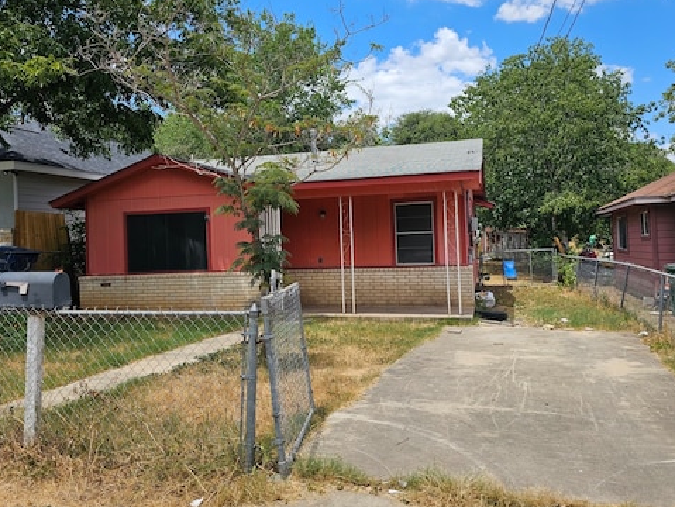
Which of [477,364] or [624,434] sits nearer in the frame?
[624,434]

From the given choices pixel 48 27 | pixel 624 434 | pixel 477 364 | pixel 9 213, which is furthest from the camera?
pixel 9 213

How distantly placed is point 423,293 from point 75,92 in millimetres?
7986

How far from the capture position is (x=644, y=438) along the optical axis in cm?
461

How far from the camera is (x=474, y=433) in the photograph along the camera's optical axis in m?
4.75

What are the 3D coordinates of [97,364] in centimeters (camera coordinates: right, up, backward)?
(-294, -135, -717)

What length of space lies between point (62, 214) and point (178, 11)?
8.42 m

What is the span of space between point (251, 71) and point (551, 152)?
63.0ft

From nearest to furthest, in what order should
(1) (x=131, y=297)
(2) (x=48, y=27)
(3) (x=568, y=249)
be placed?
1. (2) (x=48, y=27)
2. (1) (x=131, y=297)
3. (3) (x=568, y=249)

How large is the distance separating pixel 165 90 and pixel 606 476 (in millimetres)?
5757

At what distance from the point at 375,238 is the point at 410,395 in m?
7.18

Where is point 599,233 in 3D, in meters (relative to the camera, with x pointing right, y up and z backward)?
(14.23, 1.13, -31.63)

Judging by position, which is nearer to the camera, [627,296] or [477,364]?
[477,364]

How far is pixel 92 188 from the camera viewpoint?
12.3 metres

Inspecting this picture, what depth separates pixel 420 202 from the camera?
41.6 feet

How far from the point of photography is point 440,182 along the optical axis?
435 inches

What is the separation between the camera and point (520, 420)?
5.09 meters

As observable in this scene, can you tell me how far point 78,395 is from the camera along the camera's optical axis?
5.38 m

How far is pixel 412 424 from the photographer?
4.97 m

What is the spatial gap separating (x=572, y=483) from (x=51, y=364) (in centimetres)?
618

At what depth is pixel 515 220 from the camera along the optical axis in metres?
25.1

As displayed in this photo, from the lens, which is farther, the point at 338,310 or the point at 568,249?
the point at 568,249

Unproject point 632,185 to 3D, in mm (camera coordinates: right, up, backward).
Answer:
(12184, 2840, -24021)
